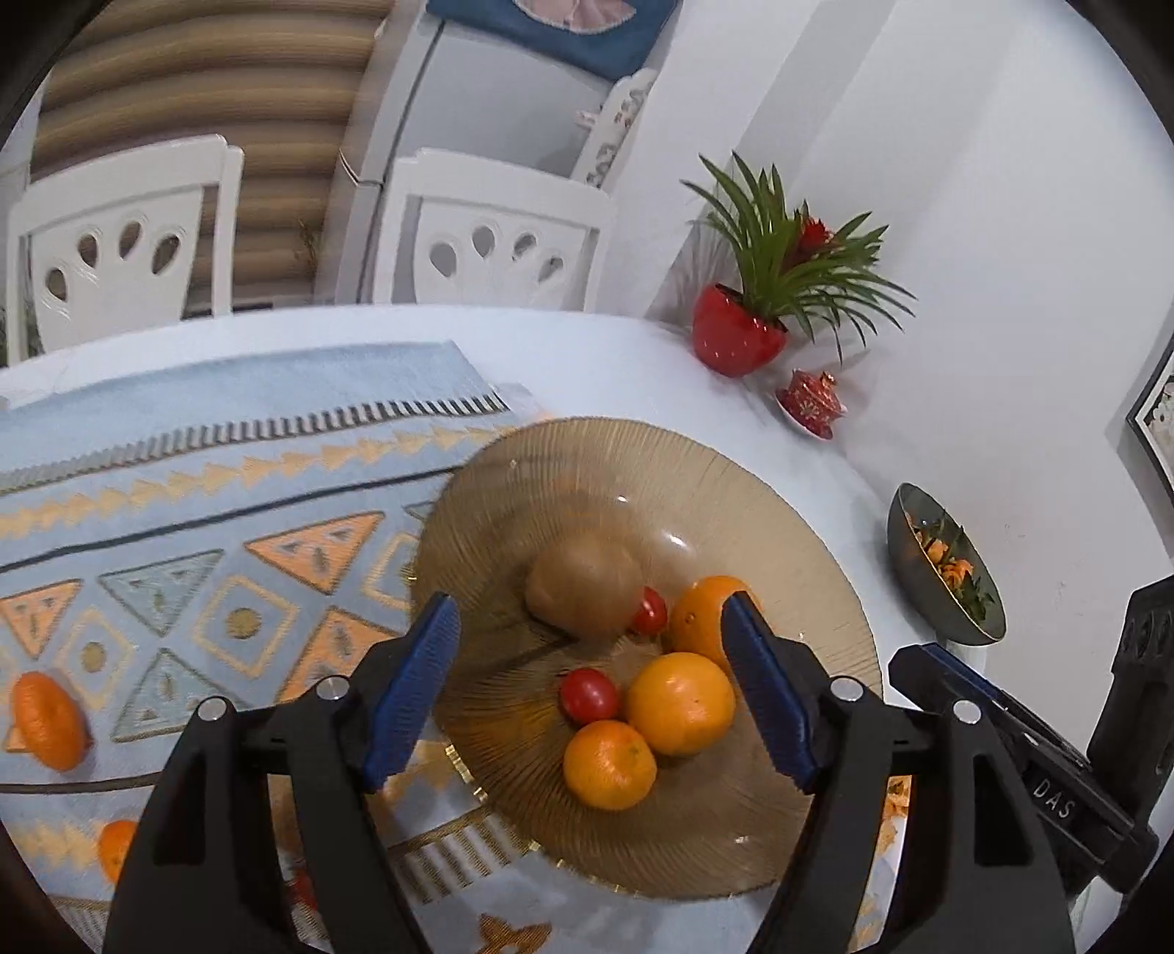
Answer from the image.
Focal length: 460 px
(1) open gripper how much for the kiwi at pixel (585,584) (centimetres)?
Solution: 5.9 cm.
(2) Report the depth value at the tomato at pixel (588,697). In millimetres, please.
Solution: 202 mm.
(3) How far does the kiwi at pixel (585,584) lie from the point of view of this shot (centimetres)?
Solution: 21.9 cm.
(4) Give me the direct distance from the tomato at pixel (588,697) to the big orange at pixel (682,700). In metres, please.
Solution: 0.045 m.
